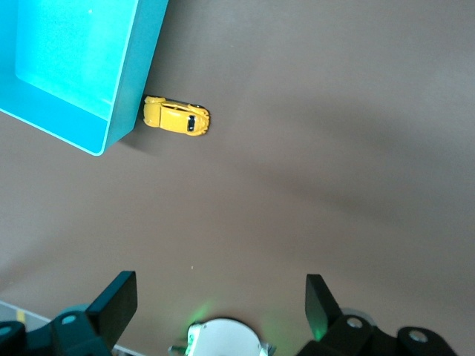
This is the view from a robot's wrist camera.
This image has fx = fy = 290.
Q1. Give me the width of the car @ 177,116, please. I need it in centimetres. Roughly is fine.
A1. That'd be about 5 cm.

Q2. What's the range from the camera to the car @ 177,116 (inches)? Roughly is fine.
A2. I'd estimate 17 in.

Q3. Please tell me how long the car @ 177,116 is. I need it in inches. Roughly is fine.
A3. Probably 4 in.

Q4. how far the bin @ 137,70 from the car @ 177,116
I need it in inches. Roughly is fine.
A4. I get 3 in.

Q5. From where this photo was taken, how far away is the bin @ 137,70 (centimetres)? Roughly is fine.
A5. About 40 cm.

